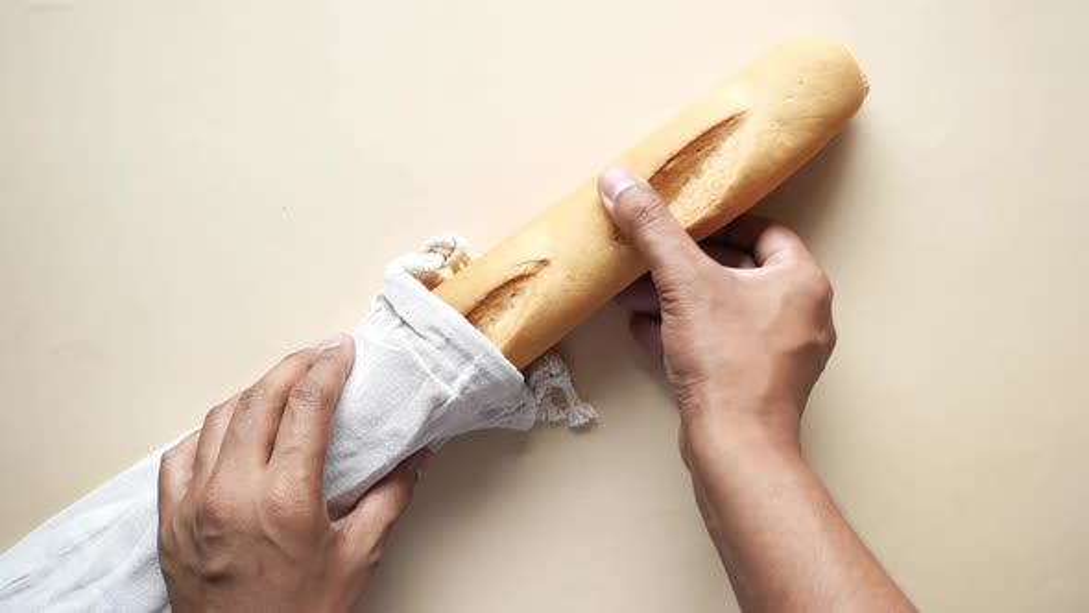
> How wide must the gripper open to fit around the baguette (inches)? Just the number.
1.9
